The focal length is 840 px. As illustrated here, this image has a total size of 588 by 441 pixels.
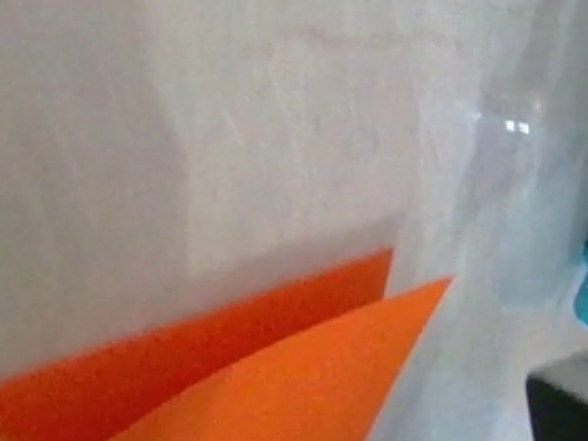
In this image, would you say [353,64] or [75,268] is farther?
[353,64]

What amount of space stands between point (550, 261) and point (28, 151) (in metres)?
0.255

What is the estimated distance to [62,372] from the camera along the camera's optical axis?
76 millimetres

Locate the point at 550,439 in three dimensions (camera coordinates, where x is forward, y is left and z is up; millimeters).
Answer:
(180, -51, -45)

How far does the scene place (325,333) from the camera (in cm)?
12.5

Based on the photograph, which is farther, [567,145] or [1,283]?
[567,145]

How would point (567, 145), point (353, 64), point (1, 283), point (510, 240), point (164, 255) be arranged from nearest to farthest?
point (1, 283)
point (164, 255)
point (353, 64)
point (510, 240)
point (567, 145)

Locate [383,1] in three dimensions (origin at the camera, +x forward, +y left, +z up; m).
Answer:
(0.118, -0.012, 0.030)

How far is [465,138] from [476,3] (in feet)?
0.090

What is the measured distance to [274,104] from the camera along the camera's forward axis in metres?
0.099

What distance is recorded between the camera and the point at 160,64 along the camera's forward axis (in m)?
0.077

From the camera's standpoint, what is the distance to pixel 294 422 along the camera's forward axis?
0.122 meters

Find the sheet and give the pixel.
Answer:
(262, 410)

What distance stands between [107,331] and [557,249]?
9.51 inches

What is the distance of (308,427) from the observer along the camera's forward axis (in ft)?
0.417

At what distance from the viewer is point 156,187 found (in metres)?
0.082

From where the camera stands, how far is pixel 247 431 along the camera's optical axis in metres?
0.108

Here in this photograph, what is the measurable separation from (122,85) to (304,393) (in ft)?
0.207
